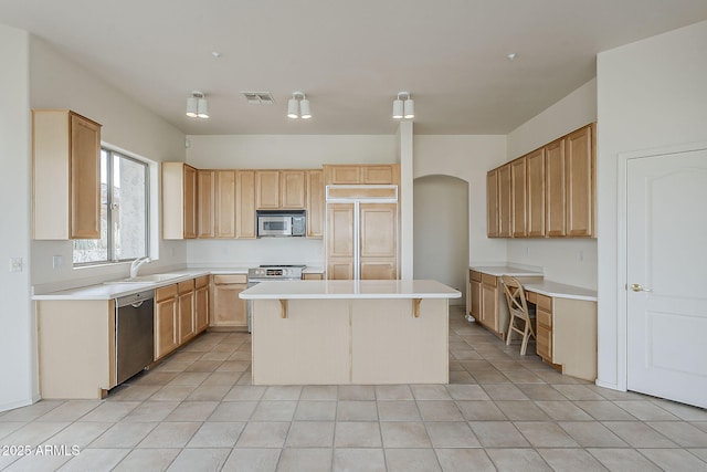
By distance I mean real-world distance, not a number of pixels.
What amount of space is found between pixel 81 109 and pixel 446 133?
4.68 m

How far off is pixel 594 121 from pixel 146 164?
5413 mm

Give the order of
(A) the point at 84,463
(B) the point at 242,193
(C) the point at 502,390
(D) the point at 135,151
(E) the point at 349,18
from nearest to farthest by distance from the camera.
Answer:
(A) the point at 84,463
(E) the point at 349,18
(C) the point at 502,390
(D) the point at 135,151
(B) the point at 242,193

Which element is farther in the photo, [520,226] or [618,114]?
[520,226]

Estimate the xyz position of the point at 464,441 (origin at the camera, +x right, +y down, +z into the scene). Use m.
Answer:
(0.74, 1.36, 2.37)

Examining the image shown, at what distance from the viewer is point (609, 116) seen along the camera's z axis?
3186 mm

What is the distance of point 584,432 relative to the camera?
247 cm

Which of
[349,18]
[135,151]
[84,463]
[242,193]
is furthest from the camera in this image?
[242,193]

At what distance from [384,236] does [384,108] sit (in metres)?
1.68

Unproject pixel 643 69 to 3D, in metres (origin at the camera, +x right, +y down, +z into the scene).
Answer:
(2.45, -1.41, 3.02)

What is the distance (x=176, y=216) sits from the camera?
490 cm

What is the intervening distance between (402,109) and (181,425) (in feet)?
11.6

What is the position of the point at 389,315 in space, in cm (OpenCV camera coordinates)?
(33, 74, 331)

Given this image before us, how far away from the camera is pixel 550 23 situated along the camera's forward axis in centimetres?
276

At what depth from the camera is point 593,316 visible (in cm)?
332

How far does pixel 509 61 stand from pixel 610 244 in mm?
1907

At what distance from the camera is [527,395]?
306cm

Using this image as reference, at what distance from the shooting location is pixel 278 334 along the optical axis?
330 cm

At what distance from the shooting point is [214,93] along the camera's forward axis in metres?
4.05

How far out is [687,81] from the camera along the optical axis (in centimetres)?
283

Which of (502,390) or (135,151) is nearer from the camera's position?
(502,390)

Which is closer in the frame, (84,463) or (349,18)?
(84,463)

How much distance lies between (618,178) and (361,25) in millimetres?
2540
